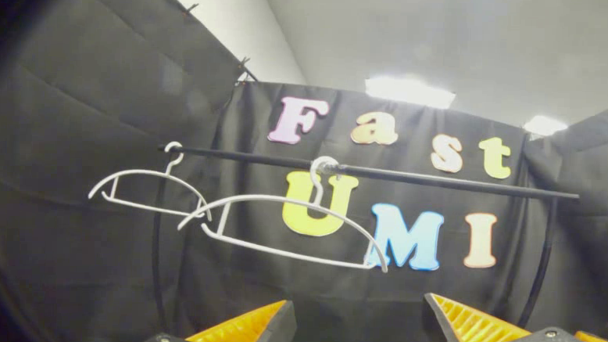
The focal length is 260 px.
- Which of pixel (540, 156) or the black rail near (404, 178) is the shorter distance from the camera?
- the black rail near (404, 178)
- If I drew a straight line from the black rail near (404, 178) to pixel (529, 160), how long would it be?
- about 43.7 inches
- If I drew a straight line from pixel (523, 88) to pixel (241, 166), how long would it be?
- about 122.6 inches
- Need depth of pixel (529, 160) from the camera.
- about 34.8 inches
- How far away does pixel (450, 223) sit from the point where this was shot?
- about 36.6 inches
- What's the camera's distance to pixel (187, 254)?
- about 42.1 inches
